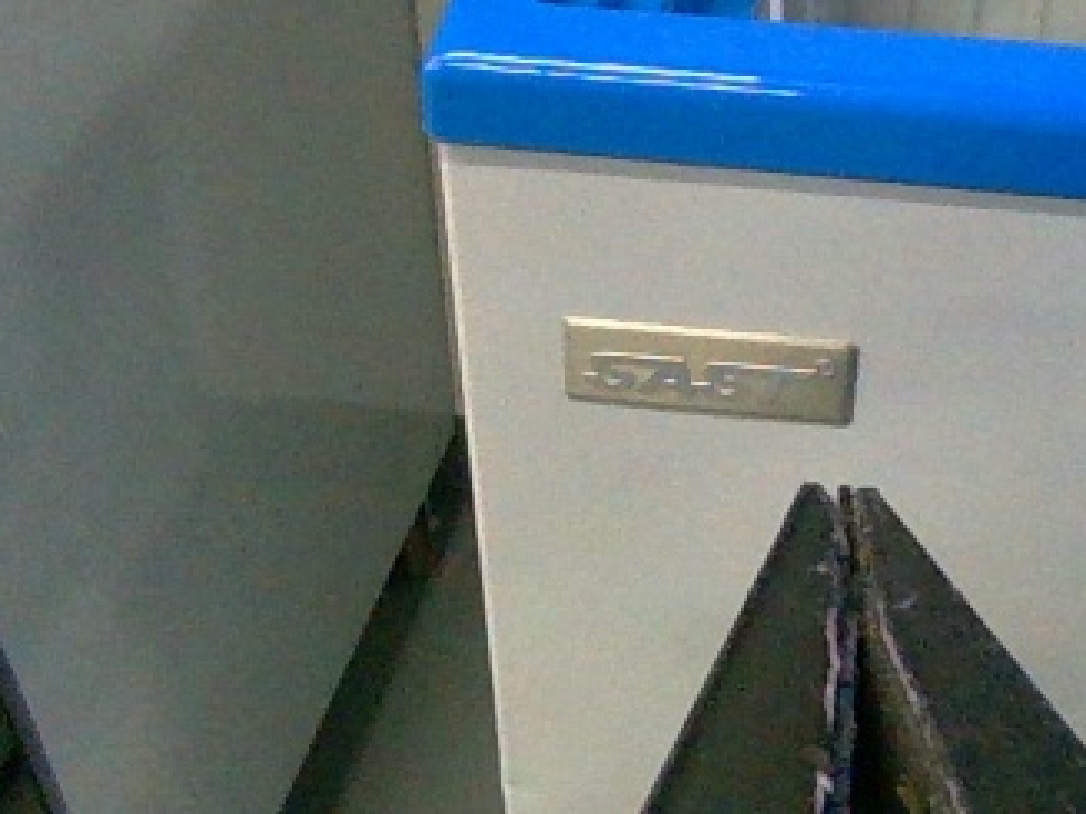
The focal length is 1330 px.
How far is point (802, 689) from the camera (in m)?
0.08
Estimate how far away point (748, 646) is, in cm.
8.0
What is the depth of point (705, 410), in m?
0.32
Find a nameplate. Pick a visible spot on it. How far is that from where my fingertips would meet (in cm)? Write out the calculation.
Where the fingertips would meet: pixel (829, 534), depth: about 10.2 cm
Nameplate: pixel (709, 373), depth: about 31.1 cm
Forward = object depth - fingertip depth = 31.1 - 10.2 = 20.9 cm
Right of the fingertips: about -1.0 cm
Down from the fingertips: about 0.6 cm
Distance = sqrt(forward^2 + right^2 + down^2) = sqrt(20.9^2 + (-1.0)^2 + 0.6^2) = 20.9 cm
